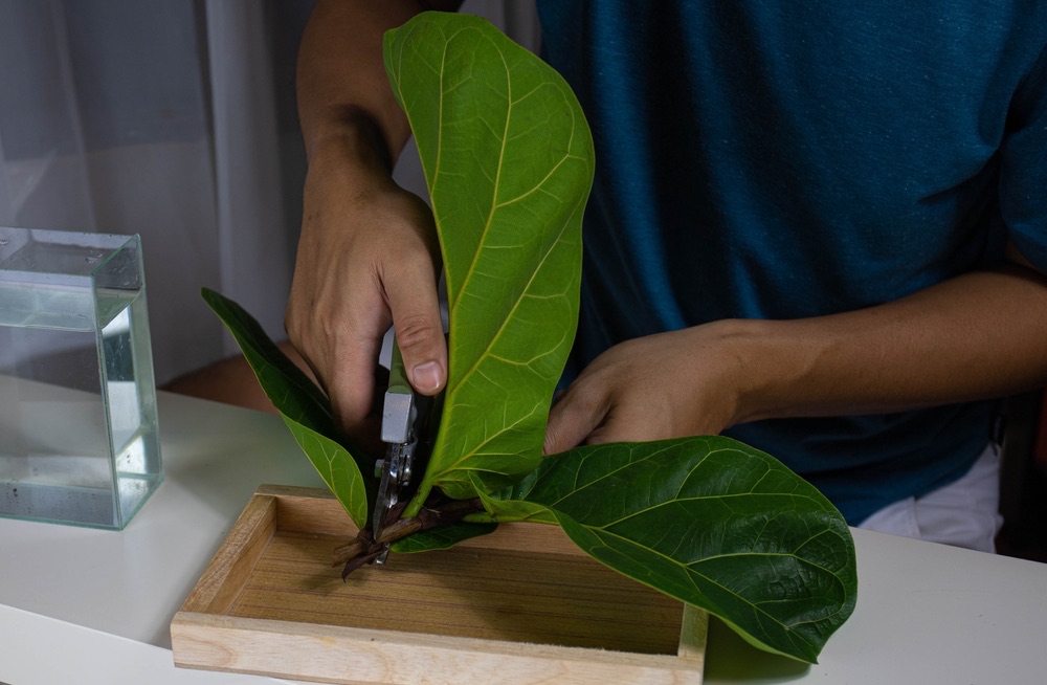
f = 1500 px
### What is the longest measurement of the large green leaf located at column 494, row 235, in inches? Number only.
9.9

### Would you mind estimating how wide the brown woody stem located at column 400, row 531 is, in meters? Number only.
0.011

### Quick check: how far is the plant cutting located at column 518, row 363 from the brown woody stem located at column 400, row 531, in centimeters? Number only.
11.9

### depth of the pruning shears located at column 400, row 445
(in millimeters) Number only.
851

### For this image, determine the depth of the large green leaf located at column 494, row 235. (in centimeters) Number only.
81.3

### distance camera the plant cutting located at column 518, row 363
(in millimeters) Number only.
849

